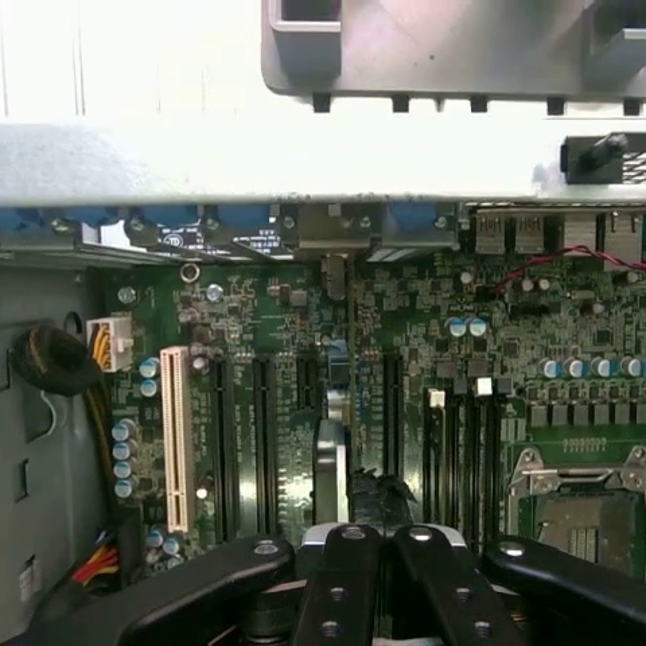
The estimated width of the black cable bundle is 32 millimetres.
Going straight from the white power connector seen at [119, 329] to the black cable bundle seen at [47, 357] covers 46 millimetres.
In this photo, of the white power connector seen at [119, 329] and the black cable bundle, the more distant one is the white power connector.
